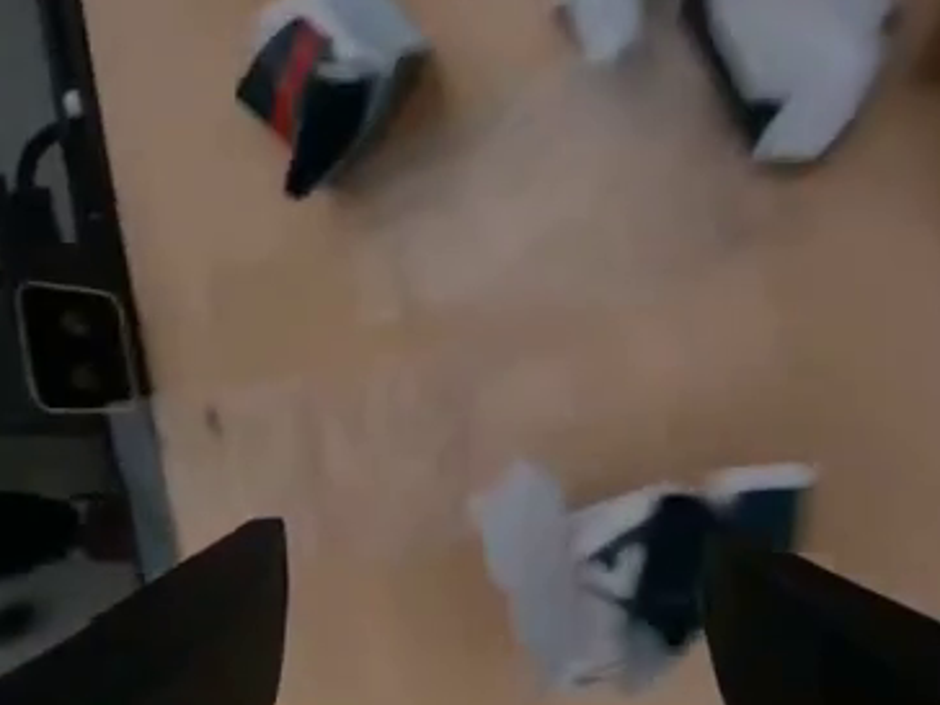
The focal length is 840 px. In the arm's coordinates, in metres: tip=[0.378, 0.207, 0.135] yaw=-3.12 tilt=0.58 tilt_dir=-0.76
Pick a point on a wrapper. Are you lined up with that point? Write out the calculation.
Wrapper: at (633, 569)
Where the gripper would land: (653, 505)
Error right in the image ≈ 0.002 m
Error up in the image ≈ -0.013 m
Image right, in the arm's axes = (cos(yaw), sin(yaw)) = (cos(-3.12), sin(-3.12)) = (-1.000, -0.022)
Image up, in the arm's axes = (-sin(yaw), cos(yaw)) = (0.022, -1.000)
Move = error right × image right + error up × image up = 0.002 × (-1.000, -0.022) + (-0.013) × (0.022, -1.000) = (-0.002, 0.013) m
Goal = tip + move = (0.378, 0.207) + (-0.002, 0.013) = (0.376, 0.220) m
Distance to move = √((-0.002)² + 0.013²) = 0.013 m
Lined up (within 0.02 m)? 0.013 < 0.02, so yes
